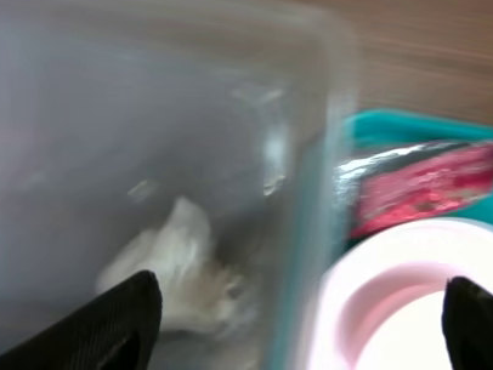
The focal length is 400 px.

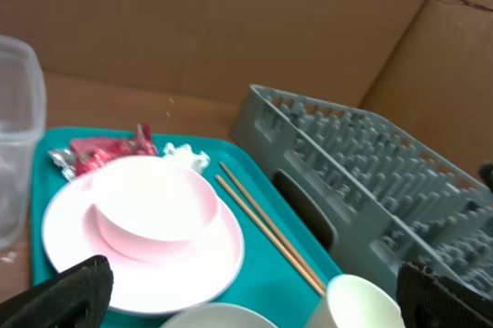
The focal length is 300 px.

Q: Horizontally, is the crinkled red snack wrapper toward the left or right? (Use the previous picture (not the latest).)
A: right
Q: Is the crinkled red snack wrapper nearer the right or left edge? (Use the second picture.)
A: left
